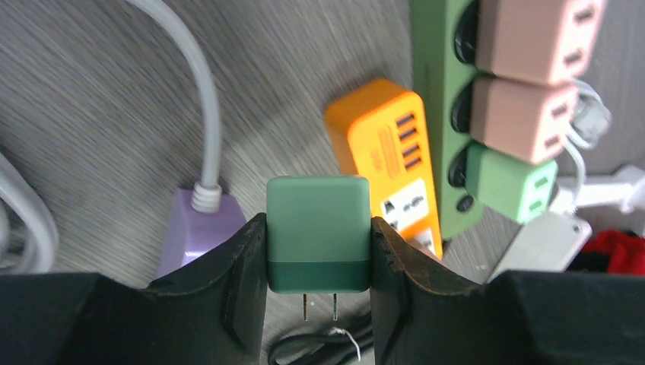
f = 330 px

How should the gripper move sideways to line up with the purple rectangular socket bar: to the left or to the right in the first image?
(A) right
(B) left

B

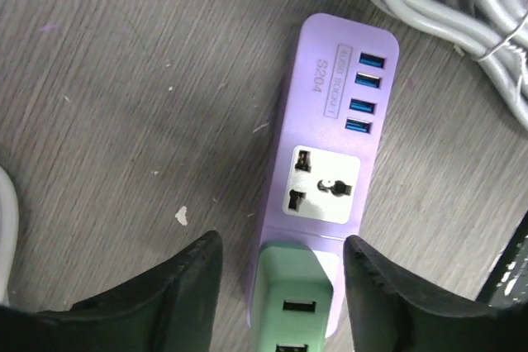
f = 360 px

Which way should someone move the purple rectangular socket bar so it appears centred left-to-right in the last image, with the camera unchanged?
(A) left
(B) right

A

